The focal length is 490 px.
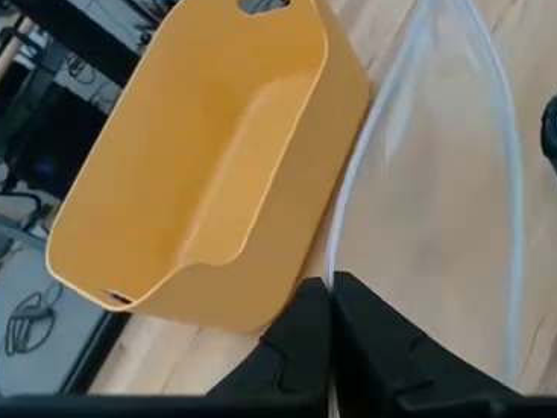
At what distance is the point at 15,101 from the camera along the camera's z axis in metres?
2.229

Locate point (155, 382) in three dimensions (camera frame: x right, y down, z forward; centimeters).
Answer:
(-10.6, 14.8, 41.7)

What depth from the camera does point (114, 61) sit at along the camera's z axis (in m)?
1.790

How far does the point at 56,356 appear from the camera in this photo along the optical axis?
2162 mm

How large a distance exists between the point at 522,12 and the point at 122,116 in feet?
1.058

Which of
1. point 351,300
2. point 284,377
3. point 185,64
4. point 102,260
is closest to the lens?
point 284,377

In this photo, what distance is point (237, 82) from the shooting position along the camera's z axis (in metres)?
0.485

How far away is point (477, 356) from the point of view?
10.49 inches

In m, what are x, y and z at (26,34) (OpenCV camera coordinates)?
(-1.049, -0.726, 2.030)

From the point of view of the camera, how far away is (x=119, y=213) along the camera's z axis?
42.2 centimetres

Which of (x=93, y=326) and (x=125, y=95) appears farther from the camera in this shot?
(x=93, y=326)

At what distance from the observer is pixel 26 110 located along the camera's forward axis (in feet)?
7.211

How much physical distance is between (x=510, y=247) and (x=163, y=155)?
300mm

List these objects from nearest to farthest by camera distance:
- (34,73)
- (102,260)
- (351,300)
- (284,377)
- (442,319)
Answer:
(284,377) < (351,300) < (442,319) < (102,260) < (34,73)

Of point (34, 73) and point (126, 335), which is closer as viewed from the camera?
point (126, 335)

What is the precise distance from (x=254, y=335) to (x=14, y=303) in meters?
2.737

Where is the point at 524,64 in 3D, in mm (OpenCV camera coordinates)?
(165, -97, 331)

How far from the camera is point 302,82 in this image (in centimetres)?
46.2

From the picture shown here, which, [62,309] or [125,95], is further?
[62,309]

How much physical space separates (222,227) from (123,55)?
1.566 m

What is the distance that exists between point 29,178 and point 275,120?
7.205 ft

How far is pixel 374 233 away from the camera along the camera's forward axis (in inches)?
13.64

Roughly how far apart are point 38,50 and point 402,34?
224.7 centimetres
